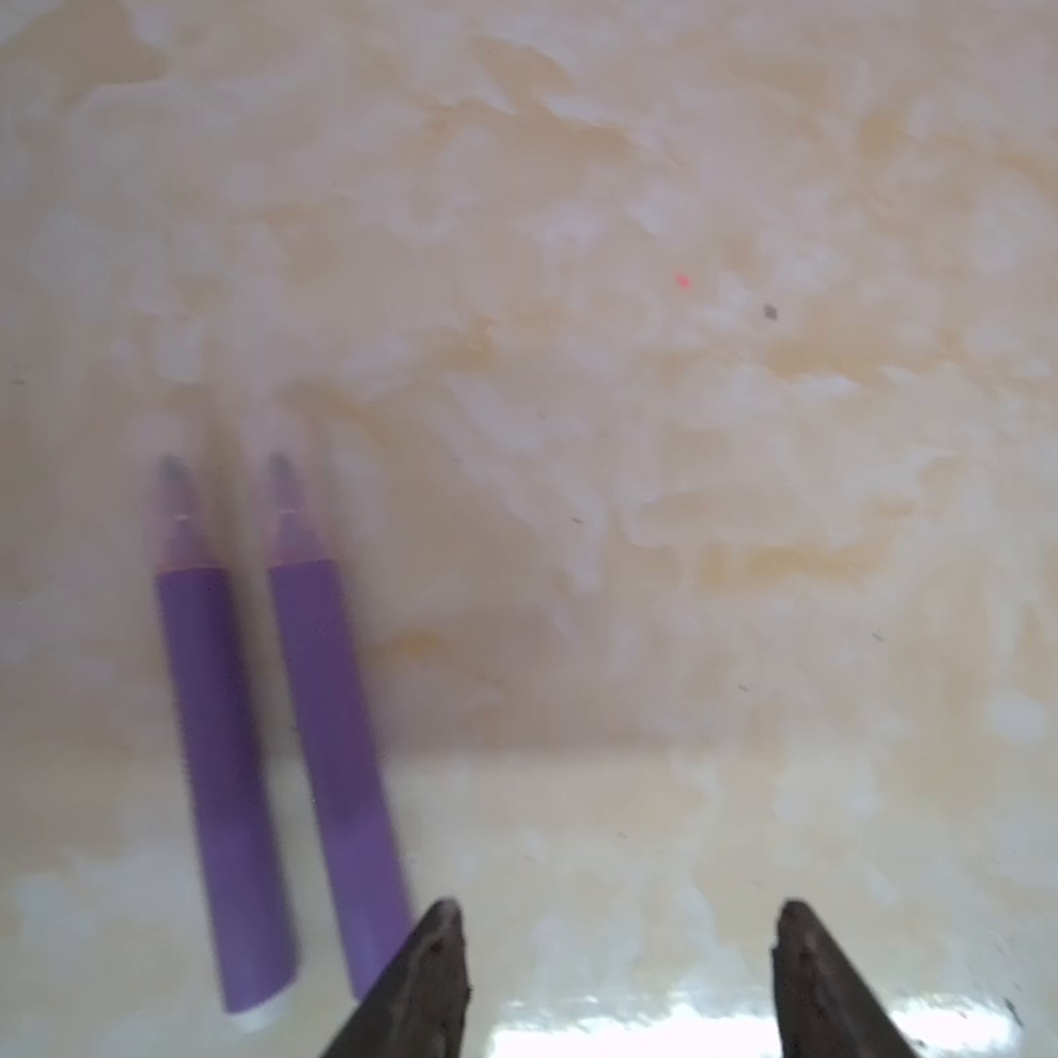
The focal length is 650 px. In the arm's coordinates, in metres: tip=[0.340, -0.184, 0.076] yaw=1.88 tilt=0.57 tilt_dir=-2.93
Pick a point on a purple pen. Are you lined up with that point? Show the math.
Purple pen: pixel (253, 937)
Where the gripper would land: (591, 815)
Error right in the image ~ -0.076 m
Error up in the image ~ -0.020 m
Image right, in the arm's axes = (cos(yaw), sin(yaw)) = (cos(1.88), sin(1.88)) = (-0.304, 0.953)
Image up, in the arm's axes = (-sin(yaw), cos(yaw)) = (-0.953, -0.304)
Move = error right * image right + error up * image up = -0.076 * (-0.304, 0.953) + (-0.020) * (-0.953, -0.304) = (0.042, -0.066) m
Target = tip + move = (0.340, -0.184) + (0.042, -0.066) = (0.382, -0.250) m
Distance to move = sqrt(0.042**2 + (-0.066)**2) = 0.078 m
Lined up (within 0.02 m)? 0.078 >= 0.02, so no
